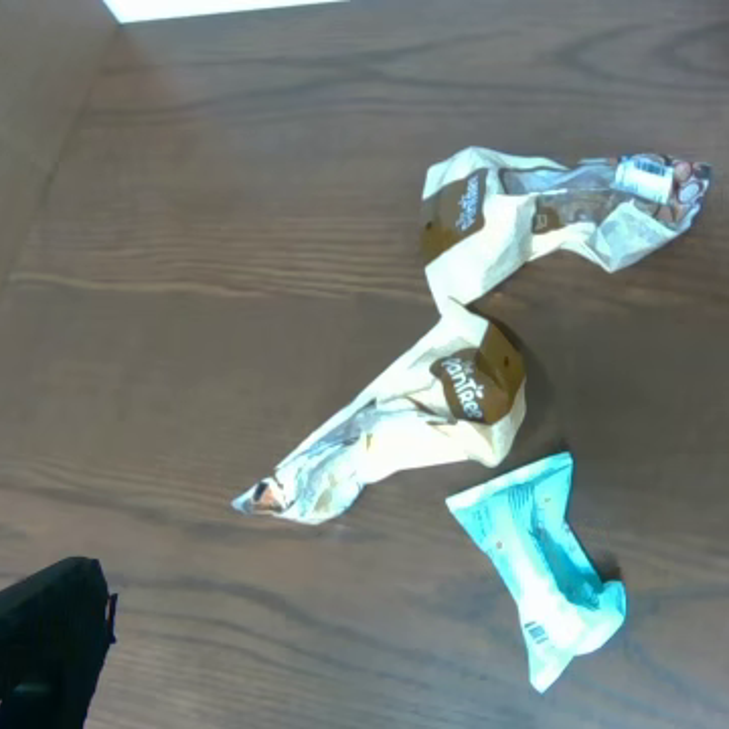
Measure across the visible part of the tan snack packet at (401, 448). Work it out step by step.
True size ~ 17.5 cm
Opposite edges: (322, 521), (512, 348)
Size in the image = sqrt((512 - 322)**2 + (521 - 348)**2) = 257 px
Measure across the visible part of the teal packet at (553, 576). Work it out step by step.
True size ~ 11.3 cm
Opposite edges: (506, 475), (589, 651)
Size in the image = sqrt((589 - 506)**2 + (651 - 475)**2) = 195 px
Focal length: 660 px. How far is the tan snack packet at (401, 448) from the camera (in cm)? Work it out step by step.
Depth = focal length * true size / size in the image = 660 * 17.5 / 257 = 44.9 cm
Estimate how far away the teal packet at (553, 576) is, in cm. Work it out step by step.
Depth = focal length * true size / size in the image = 660 * 11.3 / 195 = 38.2 cm
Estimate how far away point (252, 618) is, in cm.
45.9
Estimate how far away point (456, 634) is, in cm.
42.2
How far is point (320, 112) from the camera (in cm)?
62.7
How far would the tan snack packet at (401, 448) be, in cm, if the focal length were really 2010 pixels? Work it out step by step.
Depth = focal length * true size / size in the image = 2010 * 17.5 / 257 = 136.9 cm
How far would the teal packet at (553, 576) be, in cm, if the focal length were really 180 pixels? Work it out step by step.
Depth = focal length * true size / size in the image = 180 * 11.3 / 195 = 10.4 cm
